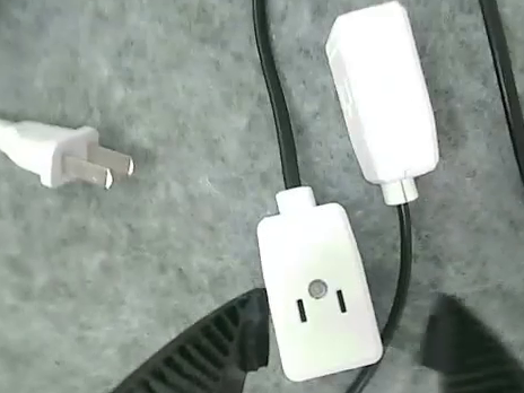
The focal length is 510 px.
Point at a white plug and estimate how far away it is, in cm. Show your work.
Pixel: (319, 295)
Edge pixels: (293, 188), (336, 372)
Apparent span = sqrt((336 - 293)**2 + (372 - 188)**2) = 189 px
Physical span ~ 5.4 cm
Depth = focal length * physical span / apparent span = 510 * 5.4 / 189 = 14.6 cm
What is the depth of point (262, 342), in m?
0.124
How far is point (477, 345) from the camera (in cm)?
11.1
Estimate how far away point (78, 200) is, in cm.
17.3
